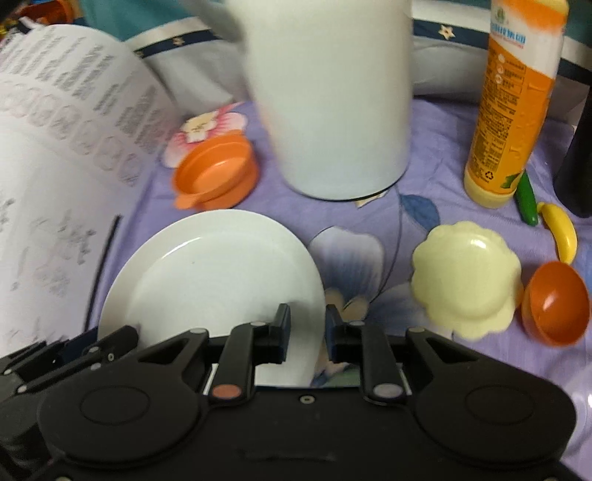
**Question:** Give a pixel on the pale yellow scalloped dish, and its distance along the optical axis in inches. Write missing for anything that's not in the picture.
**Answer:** <466, 278>, 7in

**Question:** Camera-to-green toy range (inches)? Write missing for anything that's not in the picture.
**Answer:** approx. 8in

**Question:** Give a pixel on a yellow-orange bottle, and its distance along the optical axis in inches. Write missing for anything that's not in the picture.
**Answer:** <511, 100>, 5in

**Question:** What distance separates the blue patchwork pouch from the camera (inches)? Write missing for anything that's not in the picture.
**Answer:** missing

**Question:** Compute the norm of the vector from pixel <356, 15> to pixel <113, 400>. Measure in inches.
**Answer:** approx. 8in

